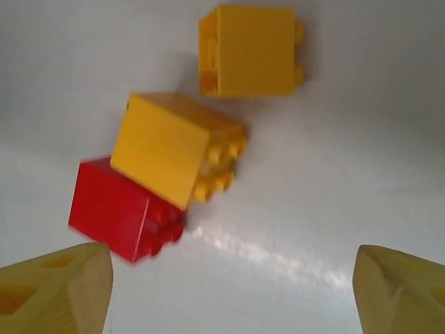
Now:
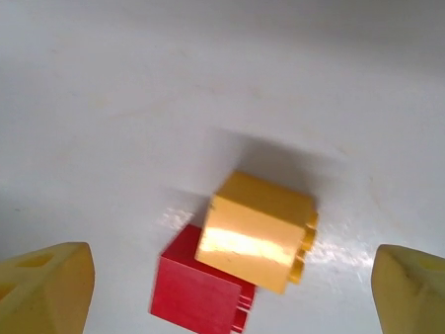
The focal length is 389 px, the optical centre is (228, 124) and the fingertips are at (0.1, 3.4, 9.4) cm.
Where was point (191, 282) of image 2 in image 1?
[105, 190]
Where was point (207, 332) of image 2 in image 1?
[116, 249]
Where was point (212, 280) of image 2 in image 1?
[124, 190]
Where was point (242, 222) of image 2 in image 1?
[154, 124]
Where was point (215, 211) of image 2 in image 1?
[129, 111]
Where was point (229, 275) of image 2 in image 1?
[140, 185]
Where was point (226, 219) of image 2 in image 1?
[140, 120]
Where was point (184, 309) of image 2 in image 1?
[96, 220]
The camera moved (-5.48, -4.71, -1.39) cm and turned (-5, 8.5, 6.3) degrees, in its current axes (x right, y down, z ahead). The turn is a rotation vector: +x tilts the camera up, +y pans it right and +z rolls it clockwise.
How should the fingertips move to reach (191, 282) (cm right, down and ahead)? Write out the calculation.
Same point in image 1: (105, 190)
Lens distortion: small
Without the rotation = (105, 190) rotated by (5, -8.5, -6.3) degrees = (47, 175)
Disparity in x = 47 - 191 = -144 px
Pixels from centre = 47 - 228 = -181 px
Depth = (focal length * move right - pixels from centre * move ahead) / disparity = (389 * (-5.48) - (-181) * (-1.39)) / (-144) = (-2131.72 - 251.59) / (-144) = -2383.31 / (-144) = 16.6 cm
Right of the camera = (x - centre x) * depth / focal length = (191 - 228) * 16.6 / 389 = -1.6 cm
Down from the camera = (y - centre y) * depth / focal length = (282 - 124) * 16.6 / 389 = 6.7 cm
From the fingertips = (right, down, depth) - fingertips = (-1.6, 6.7, 16.6) - (0.1, 3.4, 9.4) = (-1.7, 3.3, 7.2) cm
Would closing now pinch that exact spot? no
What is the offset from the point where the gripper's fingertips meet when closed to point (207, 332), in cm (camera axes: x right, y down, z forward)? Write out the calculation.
Same point in image 1: (116, 249)
Lens distortion: small
Without the rotation = (116, 249) rotated by (5, -8.5, -6.3) degrees = (68, 233)
Disparity in x = 68 - 207 = -139 px
Pixels from centre = 68 - 228 = -160 px
Depth = (focal length * move right - pixels from centre * move ahead) / disparity = (389 * (-5.48) - (-160) * (-1.39)) / (-139) = (-2131.72 - 222.4) / (-139) = -2354.12 / (-139) = 16.9 cm
Right of the camera = (x - centre x) * depth / focal length = (207 - 228) * 16.9 / 389 = -0.9 cm
Down from the camera = (y - centre y) * depth / focal length = (332 - 124) * 16.9 / 389 = 9.0 cm
From the fingertips = (right, down, depth) - fingertips = (-0.9, 9.0, 16.9) - (0.1, 3.4, 9.4) = (-1.0, 5.6, 7.5) cm
Would closing now pinch that exact spot? no
